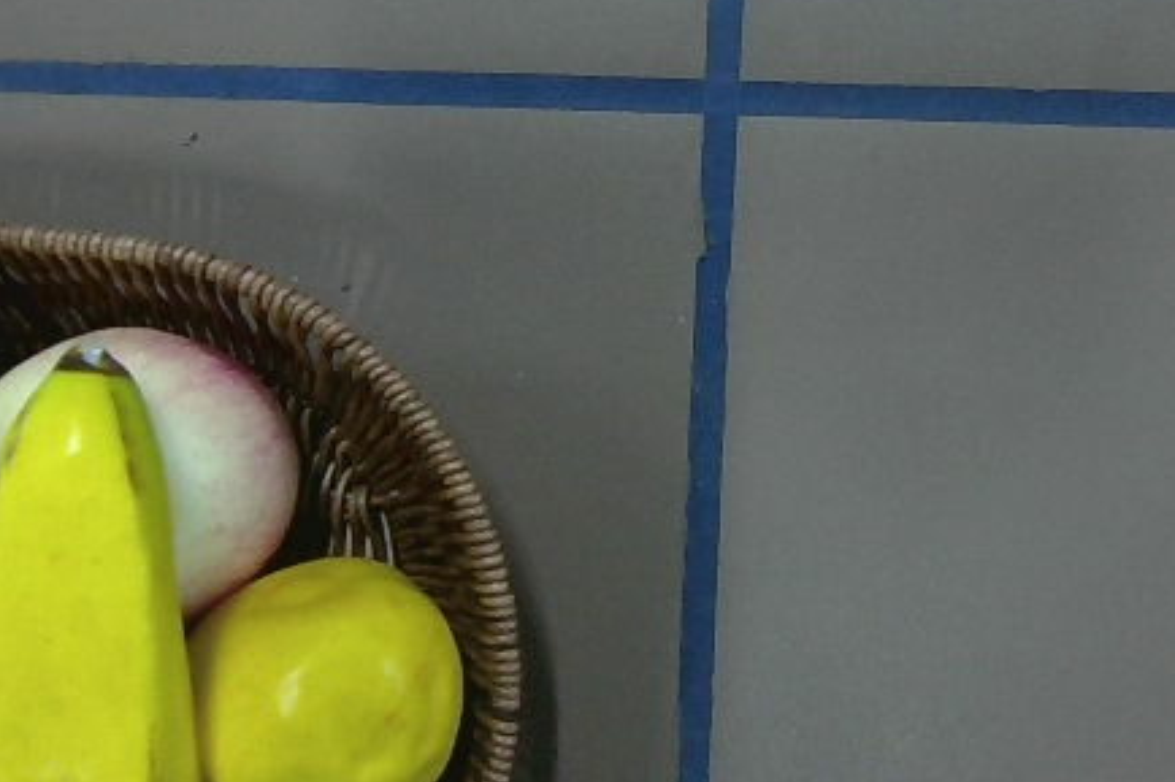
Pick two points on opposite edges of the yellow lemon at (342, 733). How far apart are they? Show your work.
Physical size ≈ 6.1 cm
Edges: (198, 746), (462, 724)
Apparent size = sqrt((462 - 198)^2 + (746 - 724)^2) = 265 px
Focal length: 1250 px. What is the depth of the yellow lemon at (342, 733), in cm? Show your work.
Depth = focal length * physical size / apparent size = 1250 * 6.1 / 265 = 28.8 cm
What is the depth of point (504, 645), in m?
0.32
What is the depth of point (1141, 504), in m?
0.35
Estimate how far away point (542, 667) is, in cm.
36.7
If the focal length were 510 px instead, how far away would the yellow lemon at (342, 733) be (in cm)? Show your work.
Depth = focal length * physical size / apparent size = 510 * 6.1 / 265 = 11.7 cm
